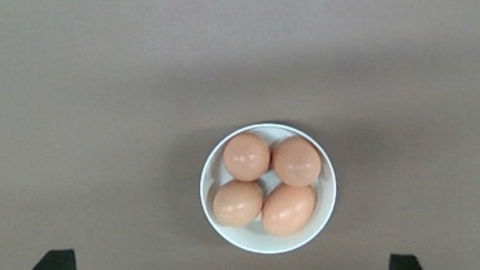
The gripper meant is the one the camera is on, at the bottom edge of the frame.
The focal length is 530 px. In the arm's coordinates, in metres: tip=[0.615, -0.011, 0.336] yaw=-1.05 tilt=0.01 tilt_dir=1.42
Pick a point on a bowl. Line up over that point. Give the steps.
Bowl: at (248, 237)
Where the gripper would land: (261, 97)
Gap right in the picture ≈ -0.013 m
Gap up in the picture ≈ -0.125 m
Picture right, in the arm's axes = (cos(yaw), sin(yaw)) = (cos(-1.05), sin(-1.05)) = (0.498, -0.867)
Picture up, in the arm's axes = (-sin(yaw), cos(yaw)) = (0.867, 0.498)
Move = gap right × picture right + gap up × picture up = -0.013 × (0.498, -0.867) + (-0.125) × (0.867, 0.498) = (-0.115, -0.051) m
Target = tip + move = (0.615, -0.011) + (-0.115, -0.051) = (0.500, -0.062) m
Distance to move = √((-0.115)² + (-0.051)²) = 0.126 m
Lined up before moving (within 0.02 m)? 0.126 ≥ 0.02, so no
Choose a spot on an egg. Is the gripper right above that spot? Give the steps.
Egg: at (288, 207)
Where the gripper would land: (261, 97)
Gap right in the picture ≈ 0.023 m
Gap up in the picture ≈ -0.092 m
Picture right, in the arm's axes = (cos(yaw), sin(yaw)) = (cos(-1.05), sin(-1.05)) = (0.498, -0.867)
Picture up, in the arm's axes = (-sin(yaw), cos(yaw)) = (0.867, 0.498)
Move = gap right × picture right + gap up × picture up = 0.023 × (0.498, -0.867) + (-0.092) × (0.867, 0.498) = (-0.068, -0.066) m
Target = tip + move = (0.615, -0.011) + (-0.068, -0.066) = (0.547, -0.077) m
Distance to move = √((-0.068)² + (-0.066)²) = 0.095 m
Lined up (within 0.02 m)? 0.095 ≥ 0.02, so no
